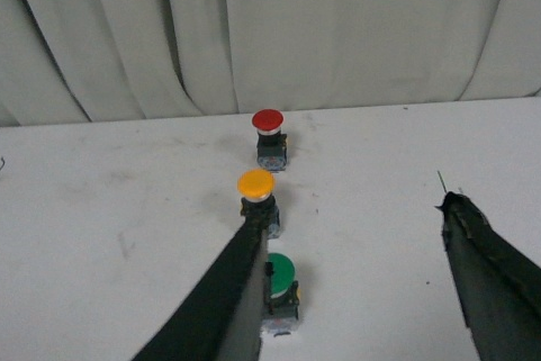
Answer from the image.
closer one? the green button @ (283, 271) / the yellow cap @ (257, 182)
the green button
Estimate the camera's range to the red-capped button @ (269, 119). Use centimetres.
~54.1 cm
Tell me the width of the yellow cap @ (257, 182) in the real world. Use centimetres.
~3.7 cm
How distant is the red-capped button @ (269, 119) from the yellow cap @ (257, 182), in centimetres?
~10.8 cm
